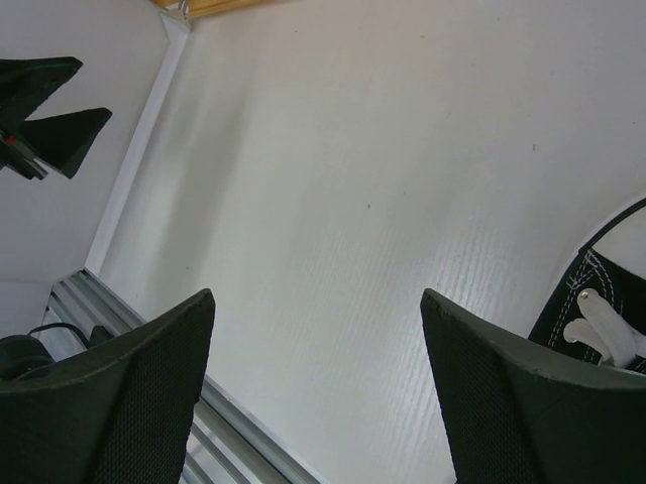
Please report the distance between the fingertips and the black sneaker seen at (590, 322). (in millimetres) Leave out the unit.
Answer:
116
